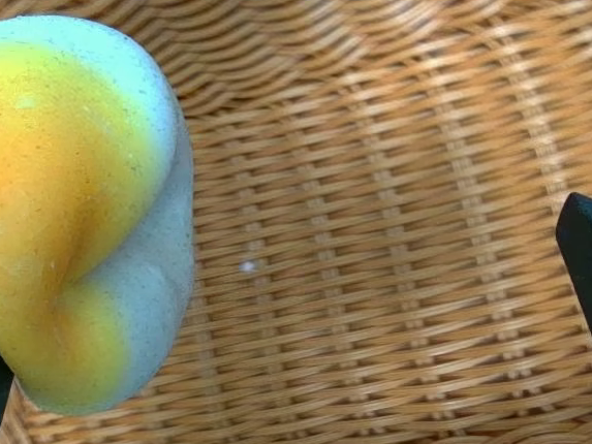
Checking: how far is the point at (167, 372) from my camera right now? I'd say 0.224 m.
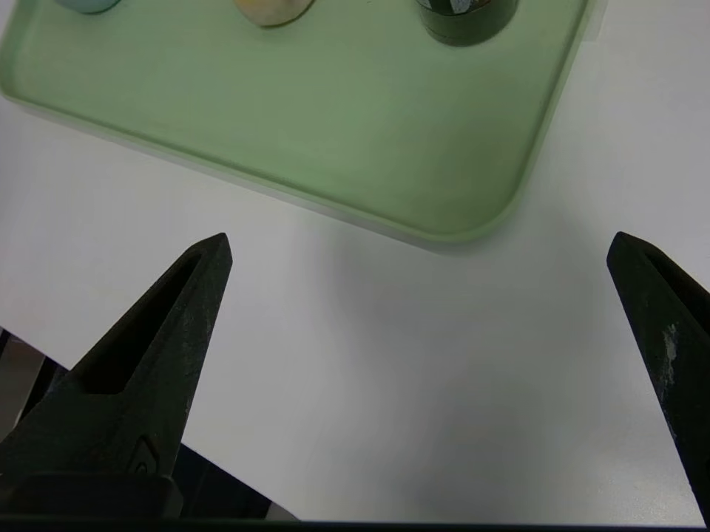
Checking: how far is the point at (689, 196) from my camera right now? I'd say 0.182 m.
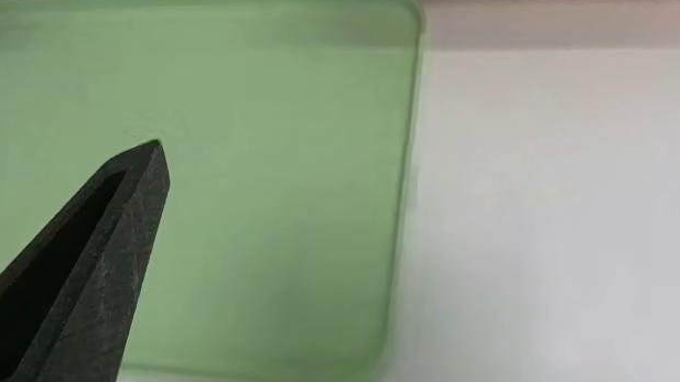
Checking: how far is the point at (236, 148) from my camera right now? I'd say 0.453 m.
